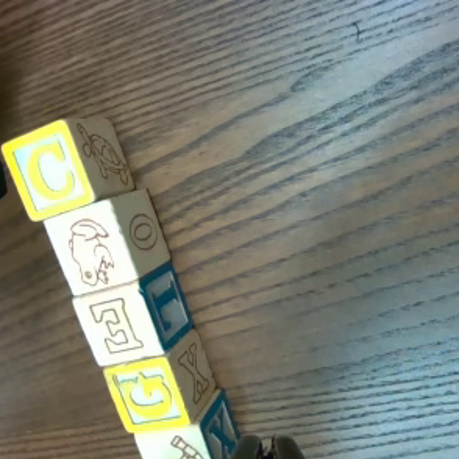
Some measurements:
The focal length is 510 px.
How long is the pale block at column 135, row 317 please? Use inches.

1.6 inches.

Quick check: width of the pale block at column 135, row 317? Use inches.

1.2 inches.

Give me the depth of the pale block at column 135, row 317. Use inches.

7.4 inches.

